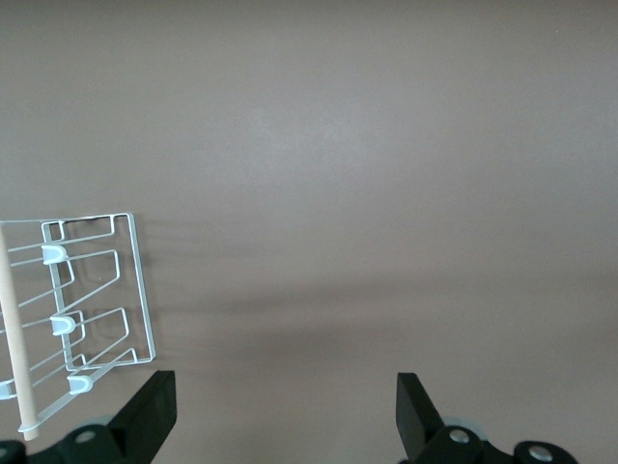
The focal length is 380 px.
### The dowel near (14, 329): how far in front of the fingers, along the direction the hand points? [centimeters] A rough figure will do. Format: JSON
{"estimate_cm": 22}

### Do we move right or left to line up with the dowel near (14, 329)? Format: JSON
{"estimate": "left"}

